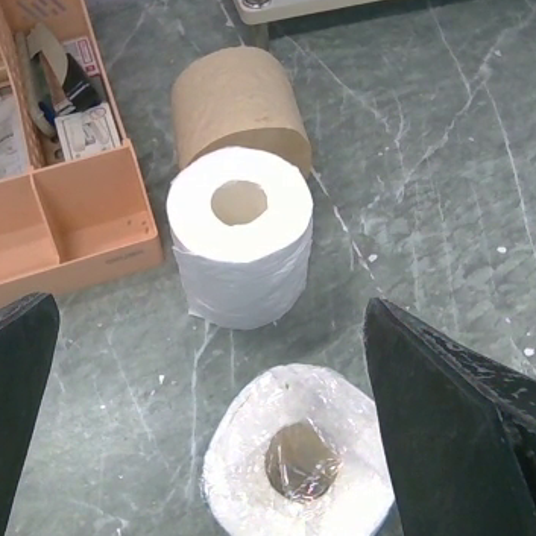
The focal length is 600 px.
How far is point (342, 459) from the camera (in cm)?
31.6
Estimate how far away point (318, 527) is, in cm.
29.8
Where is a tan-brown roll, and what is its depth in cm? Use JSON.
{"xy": [234, 107], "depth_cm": 48.1}
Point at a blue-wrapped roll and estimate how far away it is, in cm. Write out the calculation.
Pixel: (299, 494)
Edge pixels: (223, 419), (373, 532)
Span in pixels = sqrt((373 - 223)^2 + (532 - 419)^2) = 188 px
Real span: about 9.6 cm
Depth = focal length * real span / span in pixels = 600 * 9.6 / 188 = 30.6 cm
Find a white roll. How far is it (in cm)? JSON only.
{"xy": [239, 234], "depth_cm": 41.3}
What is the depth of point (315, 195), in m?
0.557
